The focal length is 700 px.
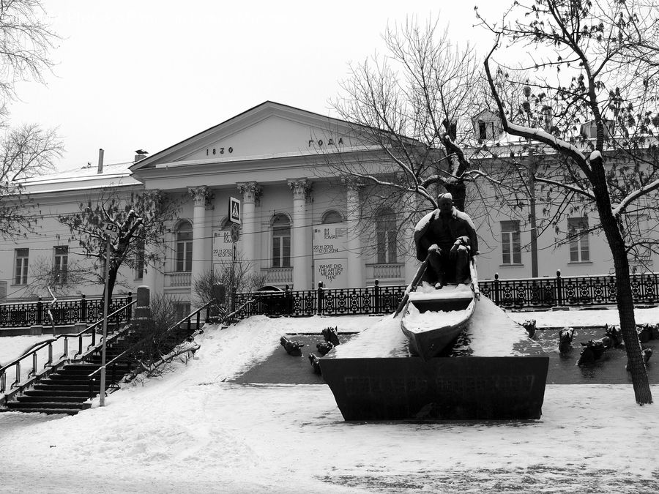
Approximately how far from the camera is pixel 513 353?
9.87 meters

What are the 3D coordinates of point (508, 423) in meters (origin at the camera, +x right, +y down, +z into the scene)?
(2.50, 2.47, 9.78)

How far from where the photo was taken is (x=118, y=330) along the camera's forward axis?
24.0m

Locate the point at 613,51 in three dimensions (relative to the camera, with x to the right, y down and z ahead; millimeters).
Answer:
(4849, -3341, 11953)

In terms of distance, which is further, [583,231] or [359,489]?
[583,231]

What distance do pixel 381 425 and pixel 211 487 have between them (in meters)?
3.52

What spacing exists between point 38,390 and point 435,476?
14.3 m

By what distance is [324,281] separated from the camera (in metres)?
36.8

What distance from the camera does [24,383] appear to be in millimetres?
18812

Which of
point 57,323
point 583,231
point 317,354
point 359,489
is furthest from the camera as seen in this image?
point 57,323

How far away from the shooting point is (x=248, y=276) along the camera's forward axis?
3238cm

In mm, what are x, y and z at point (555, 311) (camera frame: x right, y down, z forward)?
(7039, 2008, 21797)

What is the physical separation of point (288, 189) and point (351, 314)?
54.0ft

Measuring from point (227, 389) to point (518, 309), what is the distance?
10.9 metres

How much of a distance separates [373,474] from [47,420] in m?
11.0

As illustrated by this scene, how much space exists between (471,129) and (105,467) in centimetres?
1714

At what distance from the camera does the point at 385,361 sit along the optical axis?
33.7 feet

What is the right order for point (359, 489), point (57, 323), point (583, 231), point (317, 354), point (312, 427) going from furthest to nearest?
point (57, 323)
point (317, 354)
point (583, 231)
point (312, 427)
point (359, 489)

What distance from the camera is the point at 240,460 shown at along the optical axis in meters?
8.45

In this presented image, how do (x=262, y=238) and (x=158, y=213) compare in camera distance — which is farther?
(x=262, y=238)

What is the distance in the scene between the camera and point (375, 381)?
410 inches

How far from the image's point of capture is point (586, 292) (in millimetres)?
22531

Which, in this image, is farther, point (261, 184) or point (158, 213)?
point (261, 184)
